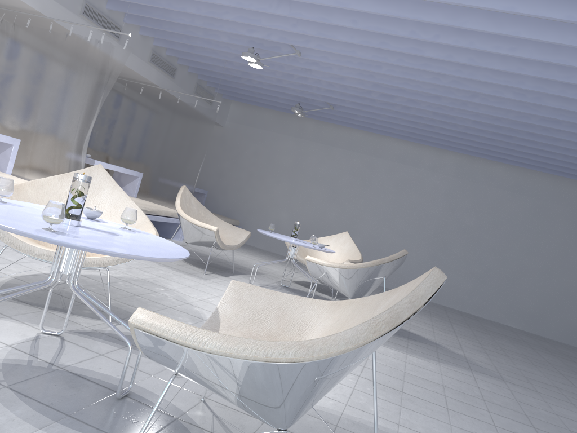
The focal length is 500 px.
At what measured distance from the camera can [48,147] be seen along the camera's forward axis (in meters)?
4.79

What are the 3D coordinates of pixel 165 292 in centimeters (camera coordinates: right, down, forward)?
(-87, 54, 355)

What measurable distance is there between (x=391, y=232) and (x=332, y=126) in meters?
2.16

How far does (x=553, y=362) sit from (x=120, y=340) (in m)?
4.95

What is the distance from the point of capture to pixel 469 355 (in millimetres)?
4486

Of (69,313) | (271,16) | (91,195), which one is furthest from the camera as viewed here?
(271,16)

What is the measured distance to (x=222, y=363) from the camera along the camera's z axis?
1.16 metres

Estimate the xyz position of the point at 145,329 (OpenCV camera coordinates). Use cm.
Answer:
(-34, 27, 119)

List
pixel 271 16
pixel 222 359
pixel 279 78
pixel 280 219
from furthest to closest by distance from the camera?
pixel 280 219 > pixel 279 78 > pixel 271 16 > pixel 222 359

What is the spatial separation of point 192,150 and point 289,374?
235 inches

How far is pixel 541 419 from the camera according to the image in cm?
306

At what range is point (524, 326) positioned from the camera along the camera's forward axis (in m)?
8.00

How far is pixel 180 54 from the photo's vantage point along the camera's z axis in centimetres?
700

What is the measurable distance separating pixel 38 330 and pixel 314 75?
15.6ft

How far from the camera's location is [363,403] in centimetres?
242

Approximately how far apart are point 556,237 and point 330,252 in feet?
16.3

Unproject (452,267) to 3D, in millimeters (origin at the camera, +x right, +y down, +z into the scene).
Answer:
(2730, 851, 8335)

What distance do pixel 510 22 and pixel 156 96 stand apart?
487cm

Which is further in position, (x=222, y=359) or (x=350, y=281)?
(x=350, y=281)

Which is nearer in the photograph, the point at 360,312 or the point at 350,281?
the point at 360,312

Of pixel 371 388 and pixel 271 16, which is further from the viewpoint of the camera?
pixel 271 16

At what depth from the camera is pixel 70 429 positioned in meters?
1.47

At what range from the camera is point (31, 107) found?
4.89m
